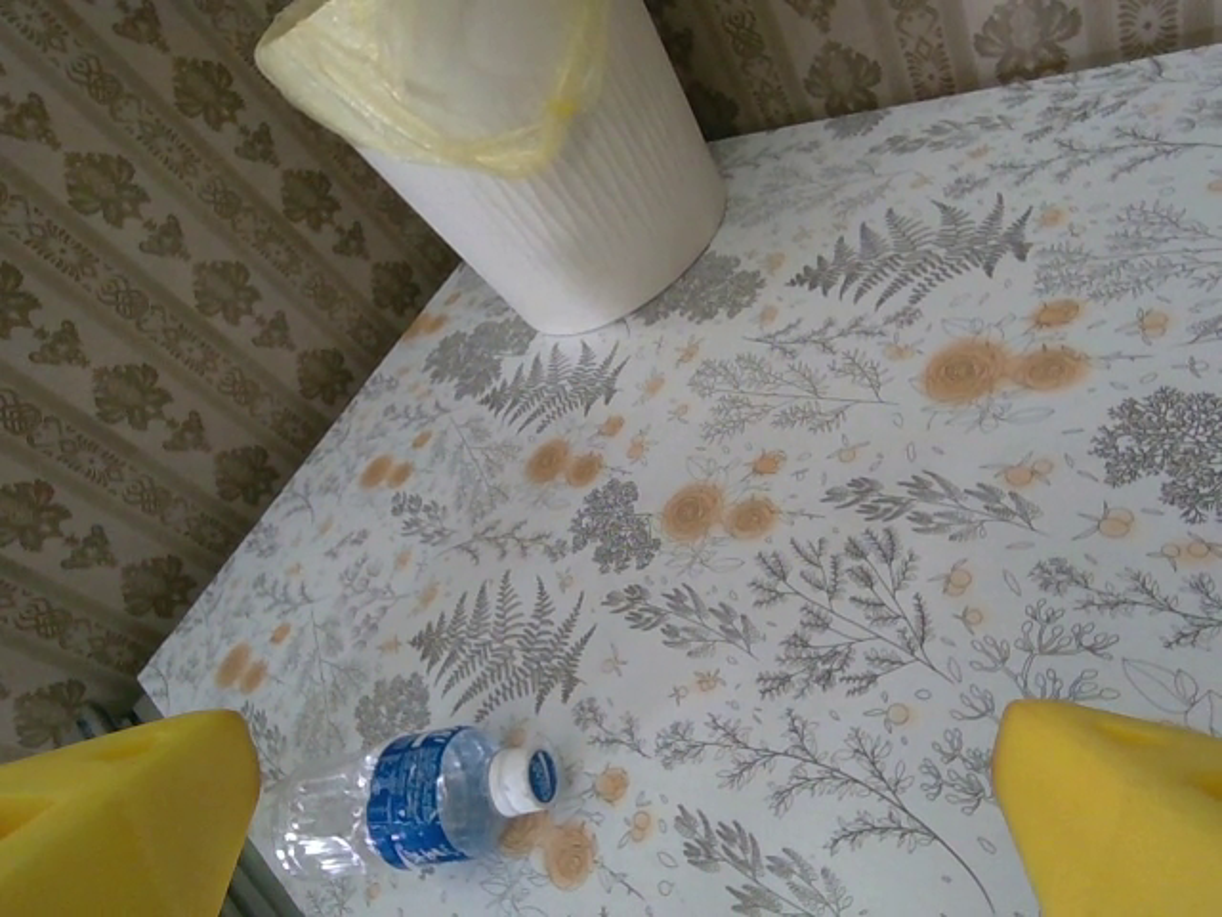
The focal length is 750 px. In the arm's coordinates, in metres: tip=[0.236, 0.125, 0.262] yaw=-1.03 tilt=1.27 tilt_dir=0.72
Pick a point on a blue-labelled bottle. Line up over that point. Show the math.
Blue-labelled bottle: at (422, 801)
Where the gripper would land: below the image
Error right in the image ≈ -0.220 m
Error up in the image ≈ 0.095 m
Image right, in the arm's axes = (cos(yaw), sin(yaw)) = (cos(-1.03), sin(-1.03)) = (0.515, -0.857)
Image up, in the arm's axes = (-sin(yaw), cos(yaw)) = (0.857, 0.515)
Move = error right · image right + error up · image up = -0.220 · (0.515, -0.857) + 0.095 · (0.857, 0.515) = (-0.032, 0.237) m
Goal = tip + move = (0.236, 0.125) + (-0.032, 0.237) = (0.204, 0.362) m
Length of the move = √((-0.032)² + 0.237²) = 0.239 m
Already lined up (within 0.02 m)? 0.239 ≥ 0.02, so no
